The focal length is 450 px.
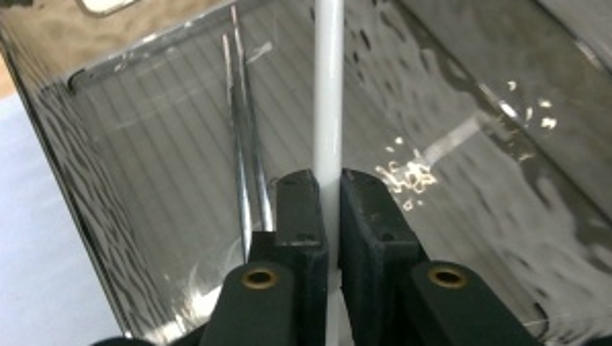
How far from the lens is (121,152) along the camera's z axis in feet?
0.794

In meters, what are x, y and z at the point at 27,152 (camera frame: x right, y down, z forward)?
(-0.158, -0.012, 0.245)

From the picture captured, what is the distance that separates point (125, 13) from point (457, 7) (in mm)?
184

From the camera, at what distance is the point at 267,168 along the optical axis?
0.238 metres

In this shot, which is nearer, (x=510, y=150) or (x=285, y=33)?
(x=510, y=150)

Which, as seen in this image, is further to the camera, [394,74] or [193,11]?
[193,11]

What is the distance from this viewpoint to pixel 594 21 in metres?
0.281

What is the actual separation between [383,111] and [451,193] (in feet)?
0.191

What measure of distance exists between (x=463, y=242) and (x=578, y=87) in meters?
0.085

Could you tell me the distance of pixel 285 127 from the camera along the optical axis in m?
0.248

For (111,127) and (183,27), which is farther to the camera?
(183,27)

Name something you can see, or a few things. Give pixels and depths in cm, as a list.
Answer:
- bin (492,185): 19.6 cm

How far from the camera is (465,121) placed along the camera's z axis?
0.191 meters

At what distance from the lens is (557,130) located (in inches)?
8.21

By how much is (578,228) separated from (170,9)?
9.57 inches

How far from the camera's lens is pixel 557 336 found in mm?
199

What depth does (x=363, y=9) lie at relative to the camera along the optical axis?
8.58 inches

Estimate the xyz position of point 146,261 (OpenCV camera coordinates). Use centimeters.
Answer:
(-7.9, 4.3, 21.5)
